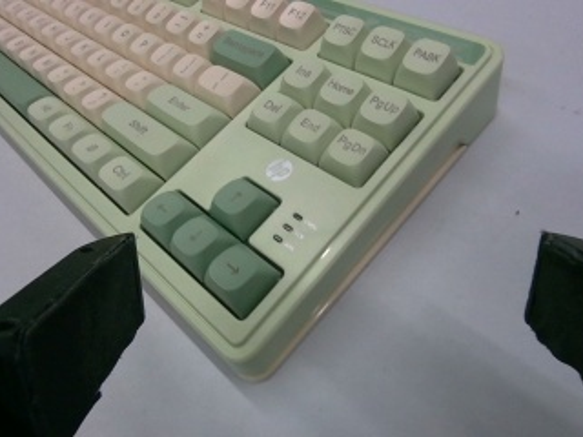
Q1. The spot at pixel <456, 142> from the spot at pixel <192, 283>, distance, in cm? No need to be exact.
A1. 11 cm.

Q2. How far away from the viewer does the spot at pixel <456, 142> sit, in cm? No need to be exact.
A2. 15 cm.

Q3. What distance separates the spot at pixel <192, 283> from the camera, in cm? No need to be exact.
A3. 13 cm.

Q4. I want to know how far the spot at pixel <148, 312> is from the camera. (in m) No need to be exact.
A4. 0.15 m.

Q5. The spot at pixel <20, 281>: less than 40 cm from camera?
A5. Yes.

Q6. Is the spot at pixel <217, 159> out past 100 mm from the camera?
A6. Yes.

